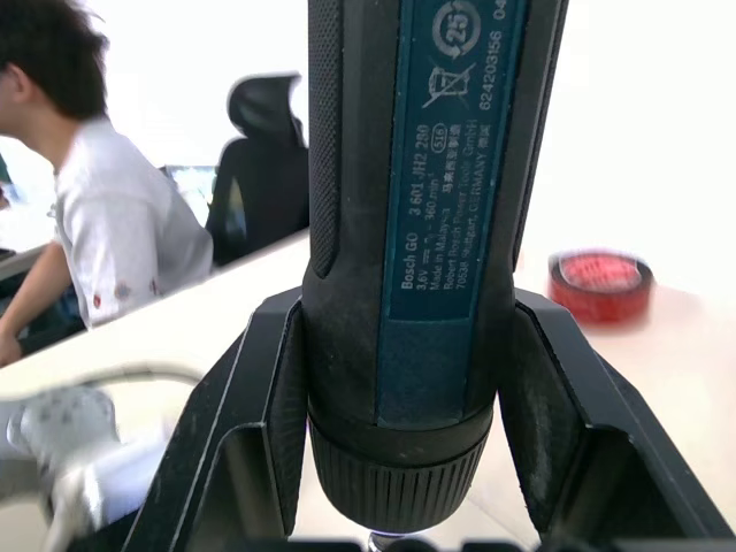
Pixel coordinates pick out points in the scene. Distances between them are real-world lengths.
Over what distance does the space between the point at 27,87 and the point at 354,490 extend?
0.99 meters

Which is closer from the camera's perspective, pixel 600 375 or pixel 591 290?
pixel 600 375

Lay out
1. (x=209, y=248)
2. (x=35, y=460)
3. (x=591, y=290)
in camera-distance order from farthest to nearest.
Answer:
(x=209, y=248) > (x=591, y=290) > (x=35, y=460)

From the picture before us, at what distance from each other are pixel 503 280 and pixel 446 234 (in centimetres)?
1.5

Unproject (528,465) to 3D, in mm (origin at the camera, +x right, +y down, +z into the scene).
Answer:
(26, 32, 73)

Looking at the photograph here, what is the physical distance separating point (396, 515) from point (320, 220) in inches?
2.40

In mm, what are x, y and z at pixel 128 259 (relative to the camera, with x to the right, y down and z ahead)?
(-422, -23, 788)

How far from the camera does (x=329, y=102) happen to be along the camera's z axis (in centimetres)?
6.3

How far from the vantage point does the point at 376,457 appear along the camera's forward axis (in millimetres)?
82

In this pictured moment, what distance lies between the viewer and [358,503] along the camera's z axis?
0.09 metres

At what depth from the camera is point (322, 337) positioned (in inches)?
3.00

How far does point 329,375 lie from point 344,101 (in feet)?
0.14

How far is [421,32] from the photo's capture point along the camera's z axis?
0.06 m

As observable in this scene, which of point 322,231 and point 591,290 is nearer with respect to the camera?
point 322,231

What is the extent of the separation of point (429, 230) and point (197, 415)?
1.62 inches

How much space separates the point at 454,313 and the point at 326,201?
0.03 metres

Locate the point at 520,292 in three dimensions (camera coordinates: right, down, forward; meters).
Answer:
(0.029, 0.004, 0.084)

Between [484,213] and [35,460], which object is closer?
[484,213]

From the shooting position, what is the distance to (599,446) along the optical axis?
0.06 meters

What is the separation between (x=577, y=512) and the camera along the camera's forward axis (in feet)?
0.20

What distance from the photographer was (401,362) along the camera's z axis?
7.2cm

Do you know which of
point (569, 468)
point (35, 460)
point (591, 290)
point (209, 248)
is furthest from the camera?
point (209, 248)

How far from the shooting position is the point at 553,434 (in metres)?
0.06
